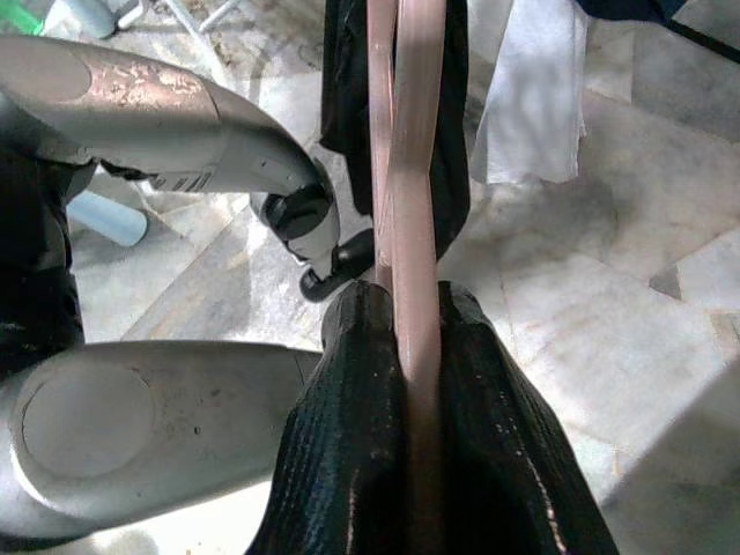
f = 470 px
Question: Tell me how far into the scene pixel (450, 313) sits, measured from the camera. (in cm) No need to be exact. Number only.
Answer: 8

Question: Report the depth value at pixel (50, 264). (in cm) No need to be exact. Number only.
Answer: 26

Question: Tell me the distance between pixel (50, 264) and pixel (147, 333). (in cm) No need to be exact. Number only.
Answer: 71

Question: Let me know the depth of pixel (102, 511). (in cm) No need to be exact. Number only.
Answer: 21

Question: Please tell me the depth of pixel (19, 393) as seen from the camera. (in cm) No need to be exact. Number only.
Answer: 21

